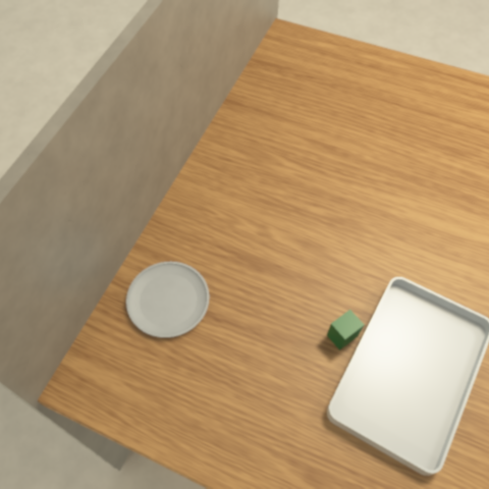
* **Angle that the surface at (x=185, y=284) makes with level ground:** 1°
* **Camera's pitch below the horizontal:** 60°
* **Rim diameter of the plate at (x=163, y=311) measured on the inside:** 0.132 m
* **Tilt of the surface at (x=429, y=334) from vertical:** 90°
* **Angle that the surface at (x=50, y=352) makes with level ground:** 90°
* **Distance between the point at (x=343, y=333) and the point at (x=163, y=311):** 0.297 m
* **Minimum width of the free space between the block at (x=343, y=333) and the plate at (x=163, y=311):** 0.199 m
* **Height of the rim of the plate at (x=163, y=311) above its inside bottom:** 0.008 m
